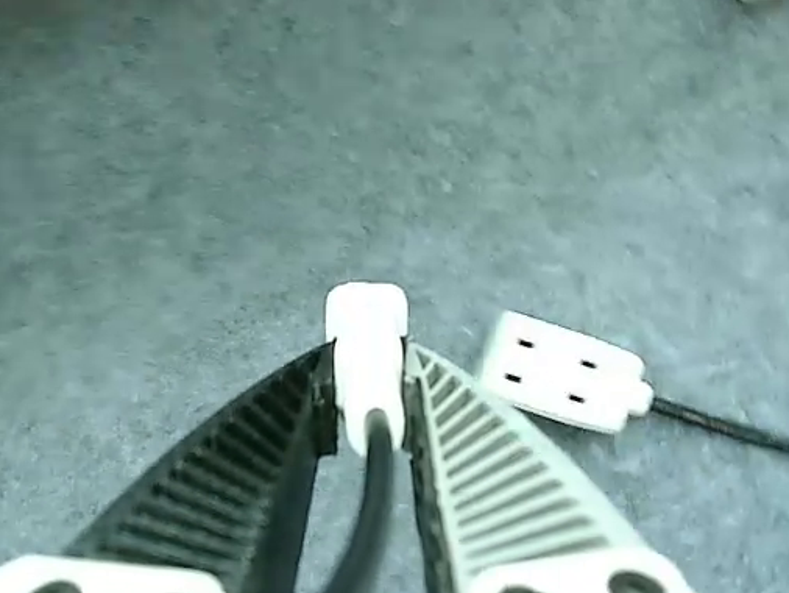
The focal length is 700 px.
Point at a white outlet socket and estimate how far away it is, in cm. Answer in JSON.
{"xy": [565, 372], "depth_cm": 23.0}
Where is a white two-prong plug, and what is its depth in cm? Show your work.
Pixel: (367, 319)
Edge pixels: (334, 369), (403, 369)
Apparent size = 403 - 334 = 69 px
Actual size: about 1.2 cm
Depth = focal length * actual size / apparent size = 700 * 1.2 / 69 = 12.2 cm
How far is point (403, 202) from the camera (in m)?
0.256
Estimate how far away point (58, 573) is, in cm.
7.4
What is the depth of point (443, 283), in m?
0.254
